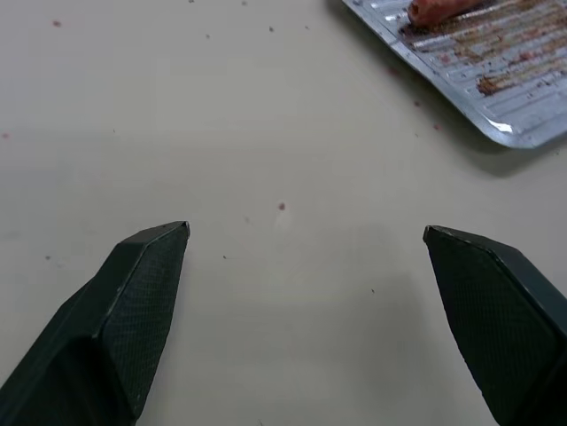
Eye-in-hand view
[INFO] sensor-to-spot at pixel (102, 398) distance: 64 mm
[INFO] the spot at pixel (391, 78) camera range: 164 mm
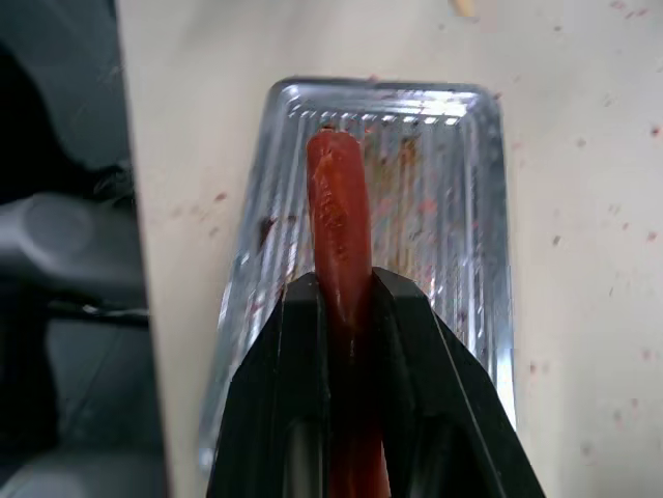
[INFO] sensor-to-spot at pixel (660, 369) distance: 176 mm
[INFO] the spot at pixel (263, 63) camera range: 262 mm
